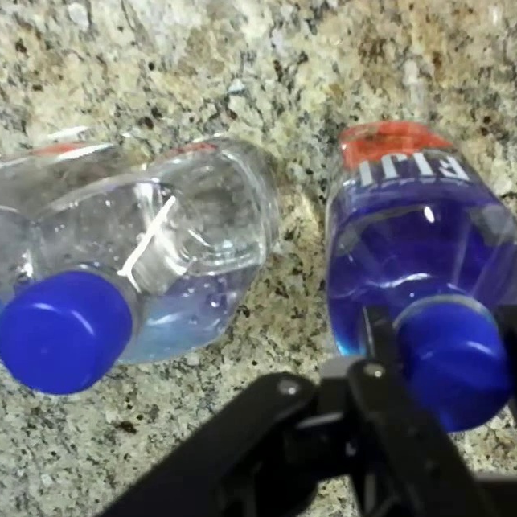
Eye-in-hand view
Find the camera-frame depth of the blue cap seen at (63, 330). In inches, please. In camera coordinates, the blue cap seen at (63, 330) has a depth of 5.9 in.
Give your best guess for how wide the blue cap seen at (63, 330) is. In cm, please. To fit around the blue cap seen at (63, 330), the fingers should spread 3.4 cm.
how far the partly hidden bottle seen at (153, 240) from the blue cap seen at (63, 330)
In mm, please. The real-world distance between the partly hidden bottle seen at (153, 240) and the blue cap seen at (63, 330) is approximately 44 mm.
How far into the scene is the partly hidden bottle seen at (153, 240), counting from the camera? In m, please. The z-distance from the camera to the partly hidden bottle seen at (153, 240) is 0.184 m.
